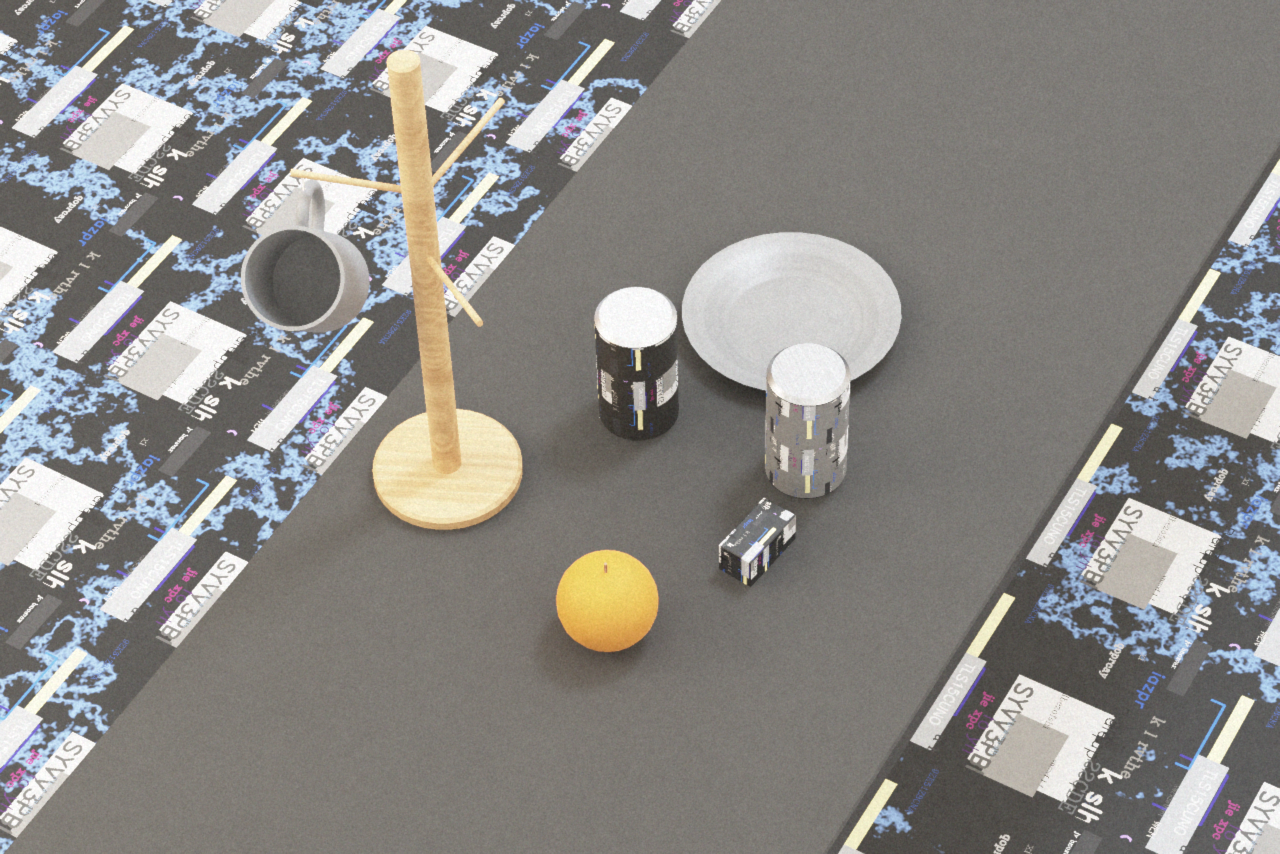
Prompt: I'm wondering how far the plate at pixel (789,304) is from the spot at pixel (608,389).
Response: 0.21 m.

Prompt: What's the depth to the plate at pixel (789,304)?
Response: 2.61 m.

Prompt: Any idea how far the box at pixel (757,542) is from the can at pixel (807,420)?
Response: 0.10 m.

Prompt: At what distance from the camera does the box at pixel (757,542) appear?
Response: 2.41 m.

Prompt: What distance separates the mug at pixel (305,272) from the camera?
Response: 2.34 m.

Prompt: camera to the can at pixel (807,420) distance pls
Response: 2.40 m.

